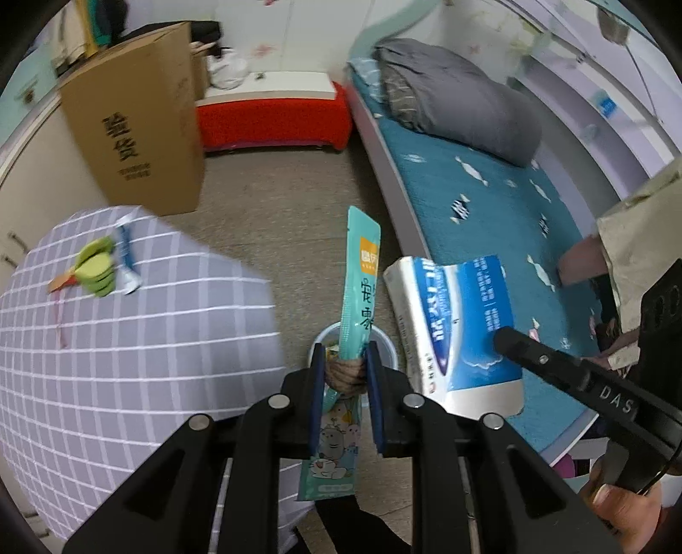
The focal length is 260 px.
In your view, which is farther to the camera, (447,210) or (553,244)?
(553,244)

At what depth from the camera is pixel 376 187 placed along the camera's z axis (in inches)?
51.74

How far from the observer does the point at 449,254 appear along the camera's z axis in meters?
0.690

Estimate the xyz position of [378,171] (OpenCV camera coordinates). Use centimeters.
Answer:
(13.5, -44.8, 95.9)

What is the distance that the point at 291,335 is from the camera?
92.7cm

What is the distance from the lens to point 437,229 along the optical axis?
0.721 meters

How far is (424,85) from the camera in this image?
30.52 inches

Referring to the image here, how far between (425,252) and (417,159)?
15.20 inches

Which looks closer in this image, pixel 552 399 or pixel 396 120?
pixel 552 399

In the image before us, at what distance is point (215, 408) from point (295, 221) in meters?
1.014

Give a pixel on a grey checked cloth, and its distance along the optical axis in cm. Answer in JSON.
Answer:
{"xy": [128, 362], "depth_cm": 19.2}

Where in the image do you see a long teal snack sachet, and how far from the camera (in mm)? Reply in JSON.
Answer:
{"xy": [360, 277], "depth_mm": 115}

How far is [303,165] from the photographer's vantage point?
1.279 m

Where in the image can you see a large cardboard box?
[137,132]

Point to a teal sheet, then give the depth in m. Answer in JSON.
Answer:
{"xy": [503, 213], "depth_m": 0.848}

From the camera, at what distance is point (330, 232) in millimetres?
1141

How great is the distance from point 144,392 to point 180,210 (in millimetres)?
1099

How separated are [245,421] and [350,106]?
1479mm

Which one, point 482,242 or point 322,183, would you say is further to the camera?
point 322,183

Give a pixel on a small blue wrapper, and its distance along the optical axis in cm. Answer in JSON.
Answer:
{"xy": [128, 260], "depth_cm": 22.2}

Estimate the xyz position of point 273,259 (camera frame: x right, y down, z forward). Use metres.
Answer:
(-0.284, -0.101, 1.034)

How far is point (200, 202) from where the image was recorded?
3.503 ft
